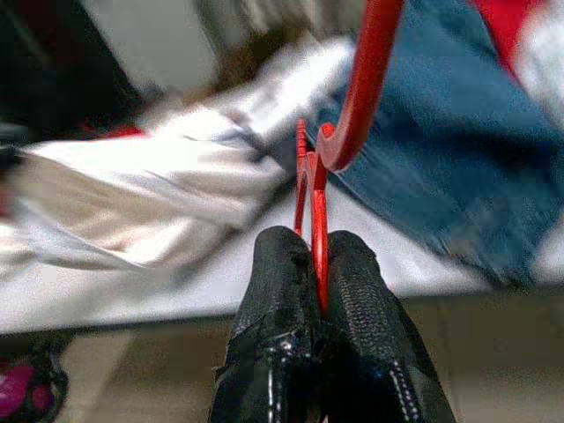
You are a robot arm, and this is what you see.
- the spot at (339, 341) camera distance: 0.06 m
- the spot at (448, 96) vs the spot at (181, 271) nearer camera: the spot at (448, 96)
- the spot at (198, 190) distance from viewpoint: 0.26 m
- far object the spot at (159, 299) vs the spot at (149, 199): the spot at (159, 299)
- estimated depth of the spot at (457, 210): 0.21 m
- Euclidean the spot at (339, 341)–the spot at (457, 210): 0.18 m
